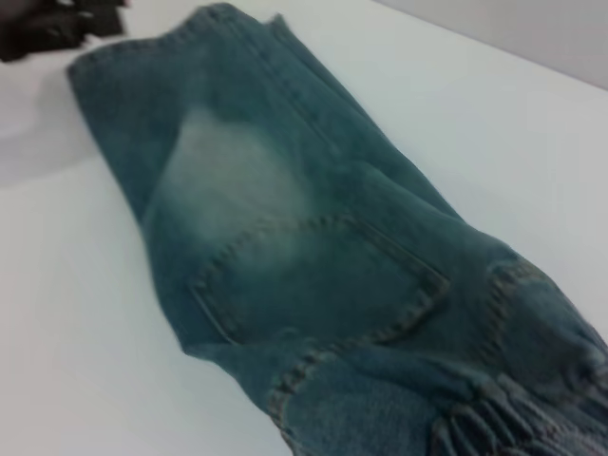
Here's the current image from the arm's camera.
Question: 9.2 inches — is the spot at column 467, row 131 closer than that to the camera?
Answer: No.

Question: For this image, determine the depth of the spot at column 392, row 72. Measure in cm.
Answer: 48.7 centimetres.

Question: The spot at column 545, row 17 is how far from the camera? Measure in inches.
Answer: 16.3 inches.

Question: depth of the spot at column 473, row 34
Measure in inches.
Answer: 18.5 inches.

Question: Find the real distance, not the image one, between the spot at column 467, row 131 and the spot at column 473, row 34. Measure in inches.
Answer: 3.6 inches.

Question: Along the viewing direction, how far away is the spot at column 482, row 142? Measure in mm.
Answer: 430 millimetres.

